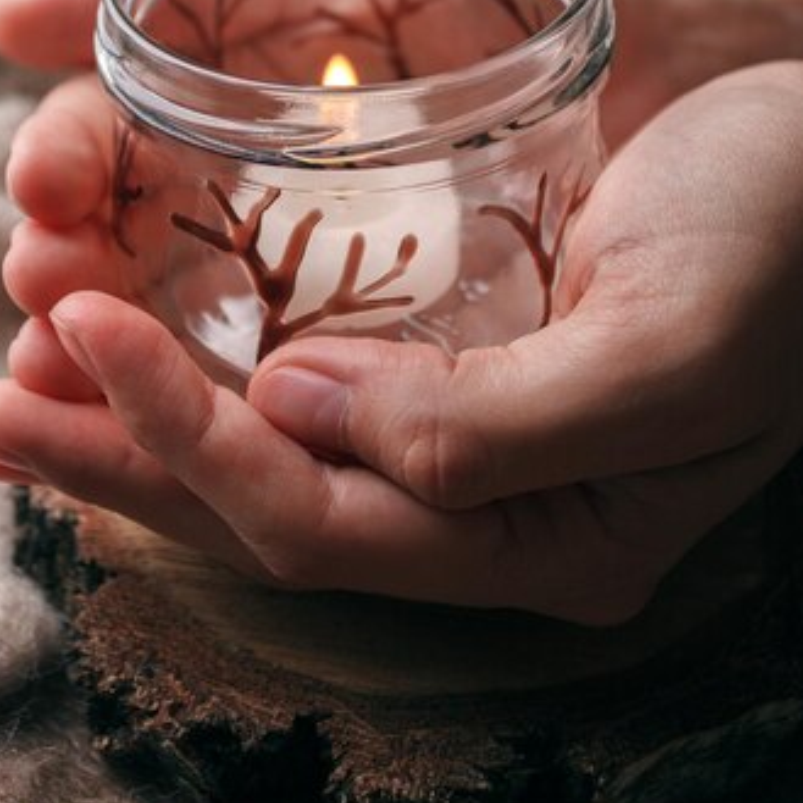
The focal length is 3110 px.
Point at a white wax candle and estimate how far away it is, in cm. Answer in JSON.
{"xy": [384, 262], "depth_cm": 50.4}
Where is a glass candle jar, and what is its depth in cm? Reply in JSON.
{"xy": [350, 103], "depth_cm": 47.9}
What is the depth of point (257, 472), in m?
0.479
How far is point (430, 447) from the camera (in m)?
0.473
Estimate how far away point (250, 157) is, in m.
0.492
